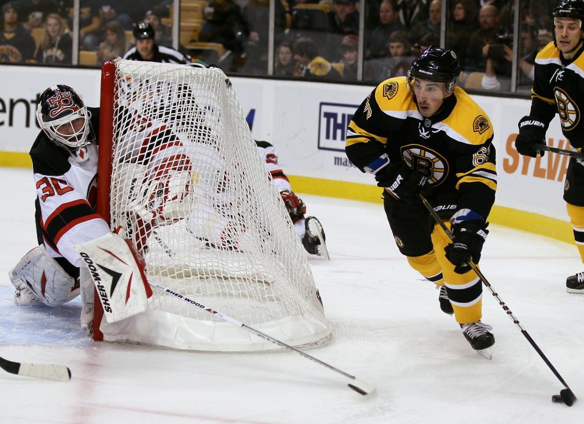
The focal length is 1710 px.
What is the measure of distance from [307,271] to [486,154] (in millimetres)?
1004

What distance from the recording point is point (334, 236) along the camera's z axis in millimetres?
10109

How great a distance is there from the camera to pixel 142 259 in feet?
18.0

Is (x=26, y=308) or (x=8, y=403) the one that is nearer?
(x=8, y=403)

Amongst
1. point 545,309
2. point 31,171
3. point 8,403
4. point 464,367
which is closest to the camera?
point 8,403

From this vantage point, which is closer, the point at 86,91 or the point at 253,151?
the point at 253,151

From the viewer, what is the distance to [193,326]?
18.4ft

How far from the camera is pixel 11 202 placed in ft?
37.2

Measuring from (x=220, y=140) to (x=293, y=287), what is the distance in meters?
0.58

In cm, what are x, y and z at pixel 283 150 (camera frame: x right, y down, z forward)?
(-7, -48, 1330)

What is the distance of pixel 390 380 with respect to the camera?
5258 millimetres

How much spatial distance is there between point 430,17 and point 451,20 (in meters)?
0.28

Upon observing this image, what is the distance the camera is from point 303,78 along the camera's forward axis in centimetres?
1298

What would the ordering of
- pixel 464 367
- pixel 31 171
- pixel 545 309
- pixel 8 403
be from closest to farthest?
pixel 8 403, pixel 464 367, pixel 545 309, pixel 31 171

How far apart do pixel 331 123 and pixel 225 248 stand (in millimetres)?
6807

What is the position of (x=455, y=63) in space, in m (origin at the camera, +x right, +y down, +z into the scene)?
(0.52, -0.48, 5.50)

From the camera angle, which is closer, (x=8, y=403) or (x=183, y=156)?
(x=8, y=403)

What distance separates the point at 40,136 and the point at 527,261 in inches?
158

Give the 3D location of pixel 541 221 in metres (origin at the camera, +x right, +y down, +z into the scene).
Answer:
(1.52, 0.06, 10.48)

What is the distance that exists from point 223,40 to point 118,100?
30.6 feet

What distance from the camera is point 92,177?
588 centimetres

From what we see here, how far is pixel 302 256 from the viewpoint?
6.21 m

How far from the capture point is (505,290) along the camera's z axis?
7.84 meters
